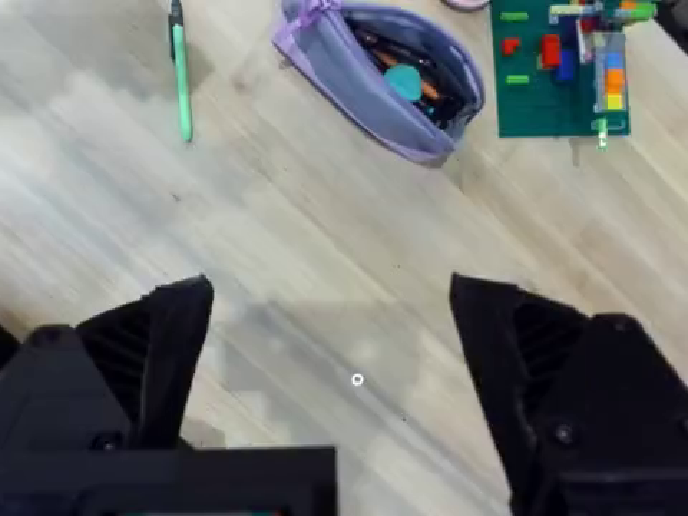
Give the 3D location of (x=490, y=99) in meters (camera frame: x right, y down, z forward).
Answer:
(0.161, -0.174, 0.579)

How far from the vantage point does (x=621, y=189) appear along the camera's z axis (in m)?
0.607

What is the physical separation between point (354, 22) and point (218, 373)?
359 mm

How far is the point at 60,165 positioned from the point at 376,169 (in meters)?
0.312

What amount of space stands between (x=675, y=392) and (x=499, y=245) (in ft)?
1.536

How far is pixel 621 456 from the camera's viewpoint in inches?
4.23

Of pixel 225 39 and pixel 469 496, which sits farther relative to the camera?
pixel 469 496

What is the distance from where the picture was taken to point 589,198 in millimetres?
599

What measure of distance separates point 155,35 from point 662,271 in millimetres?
612

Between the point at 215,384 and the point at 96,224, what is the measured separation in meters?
0.195

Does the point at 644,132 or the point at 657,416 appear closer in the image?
the point at 657,416

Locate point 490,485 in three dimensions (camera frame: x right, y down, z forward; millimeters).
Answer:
(157, 244, 572)

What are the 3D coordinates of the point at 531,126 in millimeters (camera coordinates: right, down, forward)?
(206, -145, 584)

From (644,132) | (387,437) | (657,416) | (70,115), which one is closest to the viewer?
(657,416)

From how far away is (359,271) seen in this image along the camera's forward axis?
1.797ft

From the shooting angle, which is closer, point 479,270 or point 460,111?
point 460,111

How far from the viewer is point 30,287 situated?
48.7cm

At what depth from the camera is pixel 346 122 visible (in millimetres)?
548

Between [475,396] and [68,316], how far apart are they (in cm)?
42.2

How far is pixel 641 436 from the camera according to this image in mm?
111

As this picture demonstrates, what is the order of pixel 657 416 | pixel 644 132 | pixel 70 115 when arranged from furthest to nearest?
pixel 644 132, pixel 70 115, pixel 657 416

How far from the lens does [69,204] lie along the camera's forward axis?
495mm

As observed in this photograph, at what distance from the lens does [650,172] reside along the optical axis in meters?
0.615
